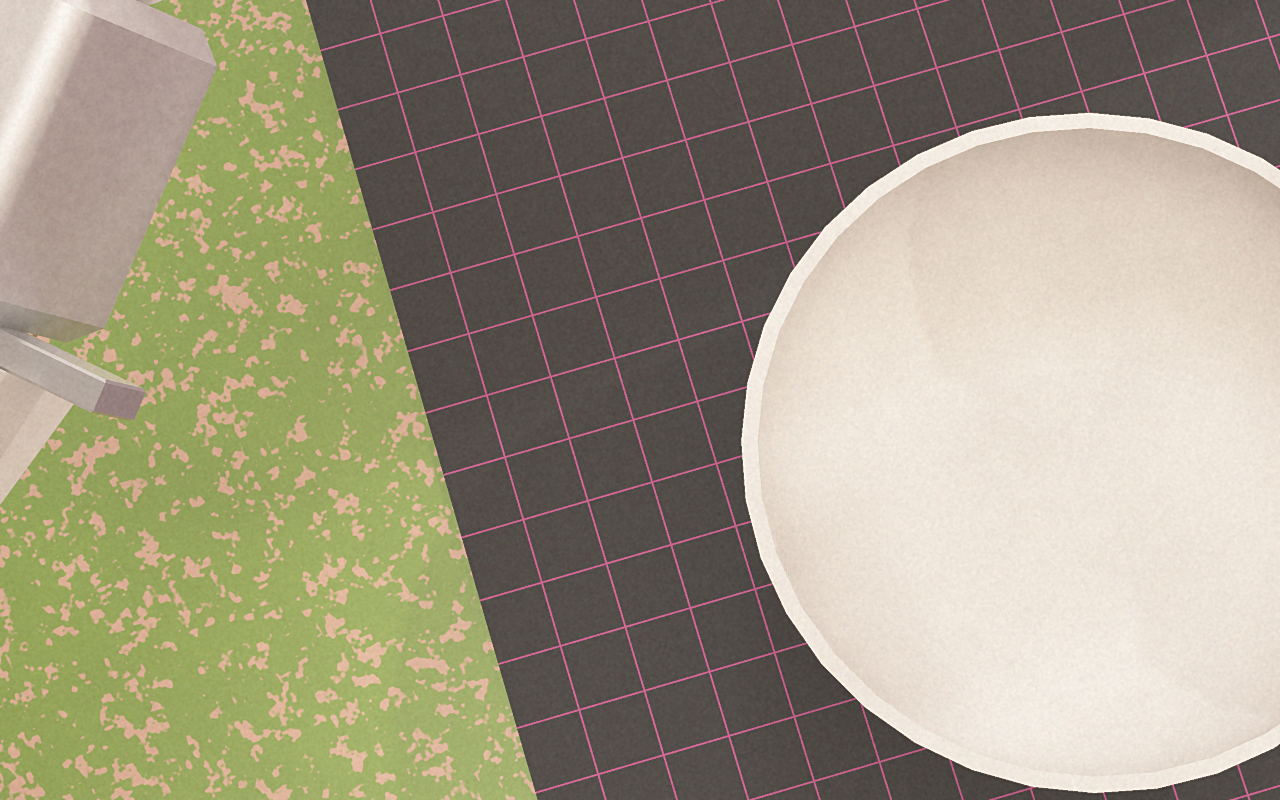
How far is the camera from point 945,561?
0.823 metres

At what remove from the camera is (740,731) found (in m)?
0.820

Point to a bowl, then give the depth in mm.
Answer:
(1038, 451), 828 mm

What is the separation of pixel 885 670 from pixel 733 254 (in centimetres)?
9.4

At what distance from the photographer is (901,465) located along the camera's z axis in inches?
32.60

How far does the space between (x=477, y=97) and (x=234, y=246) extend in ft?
0.187

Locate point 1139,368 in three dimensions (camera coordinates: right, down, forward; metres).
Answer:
(0.097, -0.006, 0.832)

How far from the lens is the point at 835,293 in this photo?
0.817m

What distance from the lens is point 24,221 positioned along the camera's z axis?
2.302 ft

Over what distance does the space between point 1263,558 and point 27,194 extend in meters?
0.259

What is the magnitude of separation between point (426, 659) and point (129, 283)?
9.7cm

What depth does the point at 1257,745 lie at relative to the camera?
77.9 centimetres

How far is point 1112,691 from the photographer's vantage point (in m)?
0.813

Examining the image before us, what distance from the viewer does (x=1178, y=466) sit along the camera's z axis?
82.7cm

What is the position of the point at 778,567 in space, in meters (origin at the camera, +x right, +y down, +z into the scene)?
(0.026, 0.031, 0.789)
